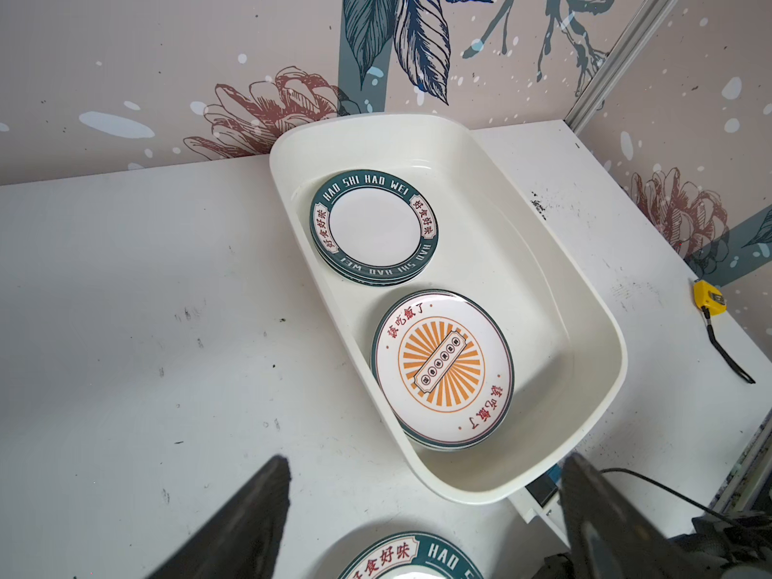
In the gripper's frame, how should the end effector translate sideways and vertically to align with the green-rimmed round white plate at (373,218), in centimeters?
It's 7.4 cm left and 4.8 cm down in the gripper's frame.

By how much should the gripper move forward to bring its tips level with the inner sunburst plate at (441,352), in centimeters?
Close to 26.8 cm.

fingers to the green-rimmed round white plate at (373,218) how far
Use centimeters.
Around 41.1 cm, I'd say.

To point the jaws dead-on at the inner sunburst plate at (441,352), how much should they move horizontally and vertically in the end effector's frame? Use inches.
Aligning the claw with the inner sunburst plate at (441,352) in the end effector's frame takes 0.8 in right and 6.8 in down.

